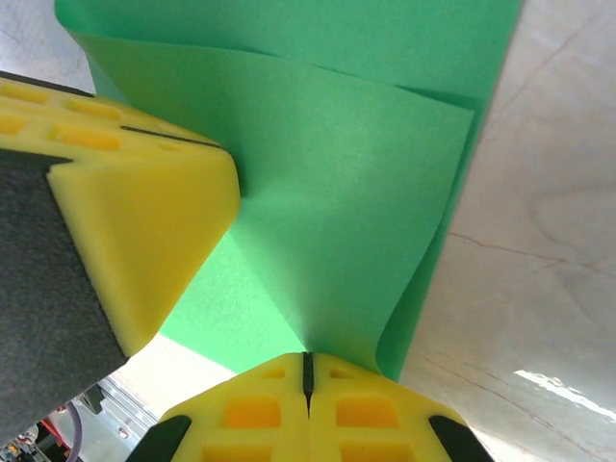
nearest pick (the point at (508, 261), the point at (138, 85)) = point at (508, 261)
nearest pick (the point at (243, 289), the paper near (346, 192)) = paper near (346, 192)
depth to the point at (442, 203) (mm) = 62
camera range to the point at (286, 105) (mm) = 69
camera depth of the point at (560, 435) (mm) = 73
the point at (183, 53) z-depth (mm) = 73
